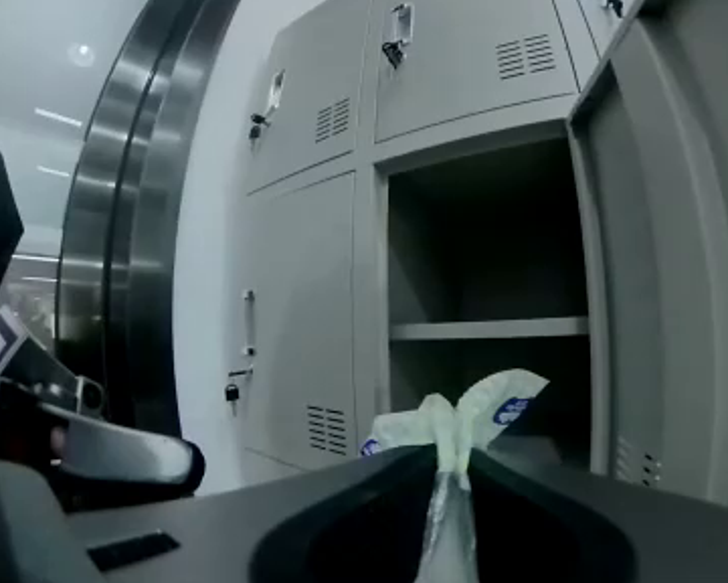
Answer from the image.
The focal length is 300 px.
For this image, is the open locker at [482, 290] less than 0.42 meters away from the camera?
No.
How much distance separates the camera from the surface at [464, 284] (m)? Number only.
0.651
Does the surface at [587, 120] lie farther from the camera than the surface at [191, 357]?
No.
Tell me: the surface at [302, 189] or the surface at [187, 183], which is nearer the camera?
surface at [302, 189]
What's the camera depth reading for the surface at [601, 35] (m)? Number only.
0.219
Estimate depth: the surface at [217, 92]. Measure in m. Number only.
0.585
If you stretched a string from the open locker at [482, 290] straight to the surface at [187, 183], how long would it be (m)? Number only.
0.622
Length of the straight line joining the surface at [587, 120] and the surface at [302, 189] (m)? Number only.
0.400
